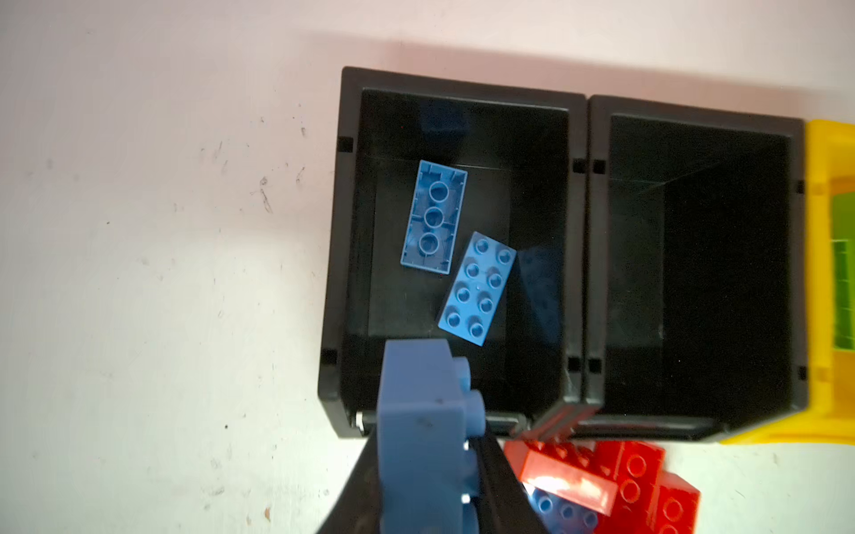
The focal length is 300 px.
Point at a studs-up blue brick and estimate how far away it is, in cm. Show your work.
Location: (477, 289)
Edges: (459, 337), (495, 240)
Span in the image = √((495 - 459)² + (337 - 240)²) = 103 px
Actual span ≈ 6.4 cm
Depth = focal length × actual span / span in the image = 300 × 6.4 / 103 = 18.6 cm
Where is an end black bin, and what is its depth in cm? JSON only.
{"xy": [333, 258], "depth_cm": 13.5}
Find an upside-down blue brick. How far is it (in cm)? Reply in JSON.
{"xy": [434, 217], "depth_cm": 19.8}
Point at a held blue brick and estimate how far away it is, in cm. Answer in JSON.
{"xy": [418, 406], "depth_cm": 7.1}
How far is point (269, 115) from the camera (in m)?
0.21
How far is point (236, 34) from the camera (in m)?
0.21
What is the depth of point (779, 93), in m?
0.25
